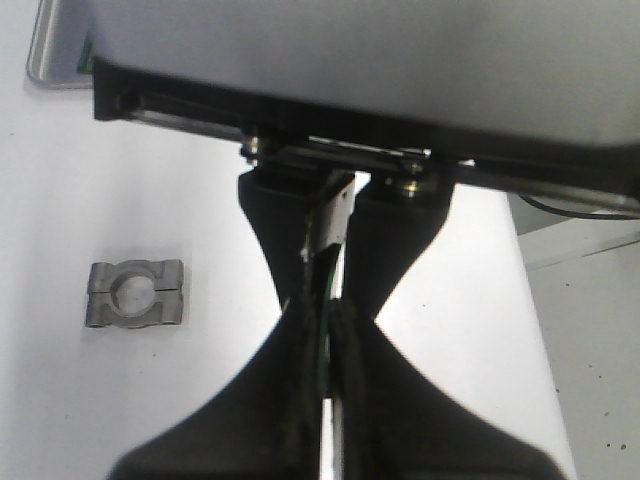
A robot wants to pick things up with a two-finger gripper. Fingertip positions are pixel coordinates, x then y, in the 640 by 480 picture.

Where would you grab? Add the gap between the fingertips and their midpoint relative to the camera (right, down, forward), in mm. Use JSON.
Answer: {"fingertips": [[133, 349], [144, 247]], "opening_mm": 62, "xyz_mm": [-109, 47, 296]}

